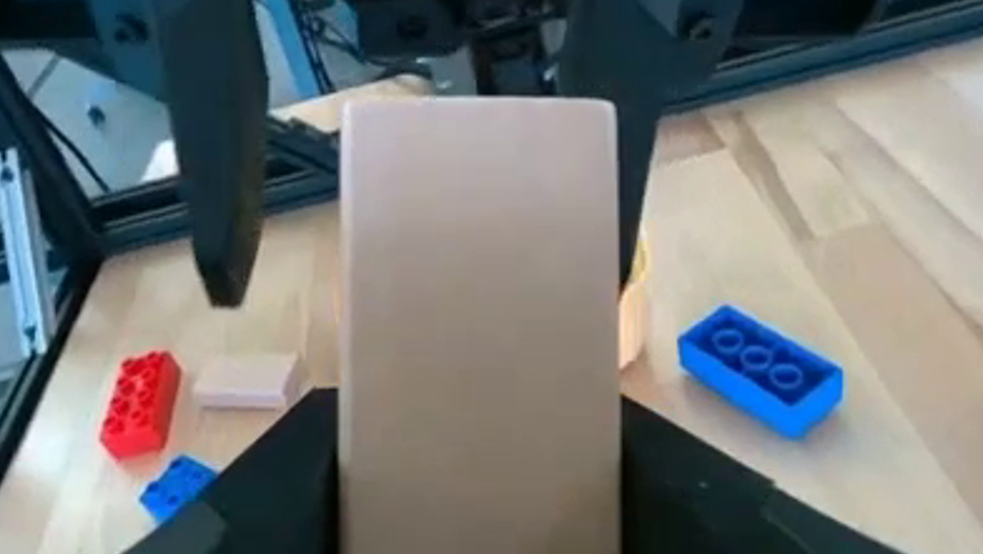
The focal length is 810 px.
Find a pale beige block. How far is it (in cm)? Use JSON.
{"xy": [477, 176], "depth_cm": 8.3}
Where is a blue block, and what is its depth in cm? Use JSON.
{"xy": [766, 374], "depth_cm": 35.4}
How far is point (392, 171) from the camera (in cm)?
8.3
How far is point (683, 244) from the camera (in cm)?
46.4
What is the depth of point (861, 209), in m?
0.444
